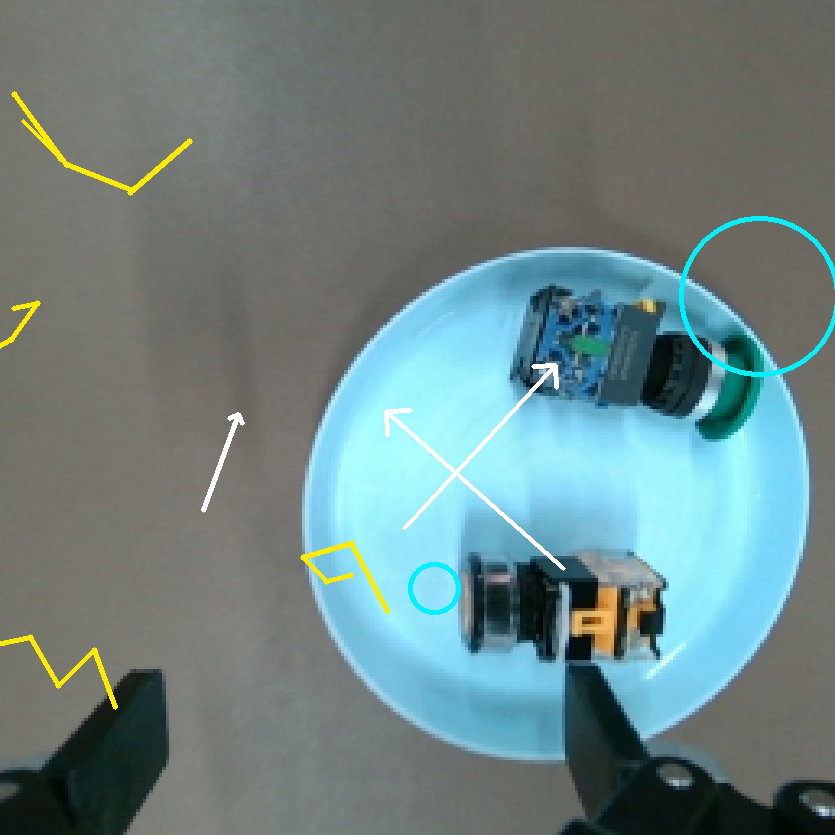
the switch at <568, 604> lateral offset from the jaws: 62 millimetres to the right
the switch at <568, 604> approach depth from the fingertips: 56 millimetres
